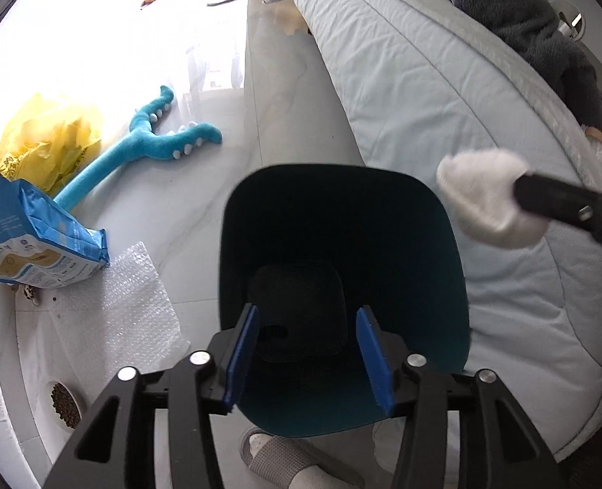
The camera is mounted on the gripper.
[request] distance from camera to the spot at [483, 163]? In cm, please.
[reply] Somewhere near 9.9 centimeters.
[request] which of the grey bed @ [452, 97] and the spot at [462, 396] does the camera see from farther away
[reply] It's the grey bed @ [452, 97].
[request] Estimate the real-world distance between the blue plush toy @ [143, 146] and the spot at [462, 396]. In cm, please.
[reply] 62.3 centimeters
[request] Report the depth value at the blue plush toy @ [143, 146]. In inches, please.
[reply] It's 17.8 inches away.
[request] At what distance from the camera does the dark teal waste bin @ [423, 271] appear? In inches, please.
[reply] Depth: 10.6 inches.
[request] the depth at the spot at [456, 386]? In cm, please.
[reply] It's about 6.2 centimeters away.
